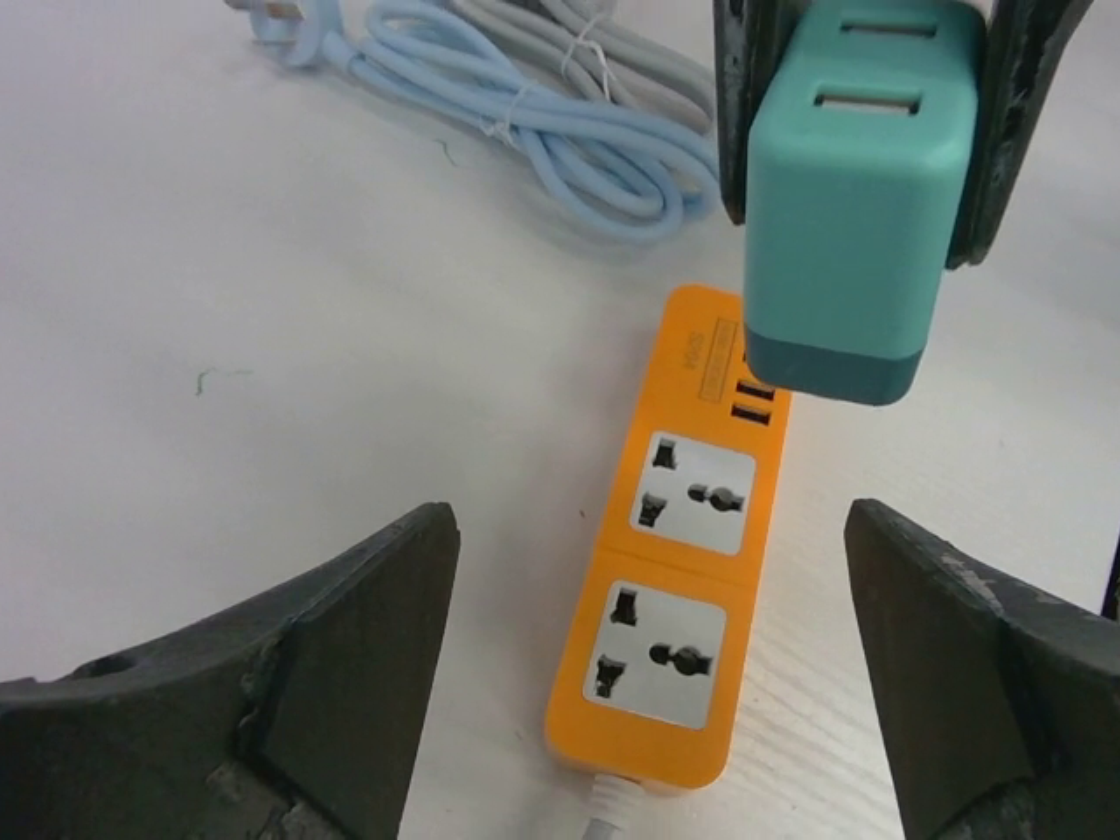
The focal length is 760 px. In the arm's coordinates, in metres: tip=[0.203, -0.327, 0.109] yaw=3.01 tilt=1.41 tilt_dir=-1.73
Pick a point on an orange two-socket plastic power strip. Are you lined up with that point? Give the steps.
Orange two-socket plastic power strip: at (669, 578)
Where the gripper would land if lowered straight down: (624, 613)
Gap right in the picture ≈ 0.012 m
Gap up in the picture ≈ 0.011 m
Picture right, in the arm's axes = (cos(yaw), sin(yaw)) = (cos(3.01), sin(3.01)) = (-0.991, 0.131)
Picture up, in the arm's axes = (-sin(yaw), cos(yaw)) = (-0.131, -0.991)
Move = gap right · picture right + gap up · picture up = 0.012 · (-0.991, 0.131) + 0.011 · (-0.131, -0.991) = (-0.013, -0.009) m
Target = tip + move = (0.203, -0.327) + (-0.013, -0.009) = (0.190, -0.336) m
Distance to move = √((-0.013)² + (-0.009)²) = 0.016 m
Lined up (within 0.02 m)? 0.016 < 0.02, so yes
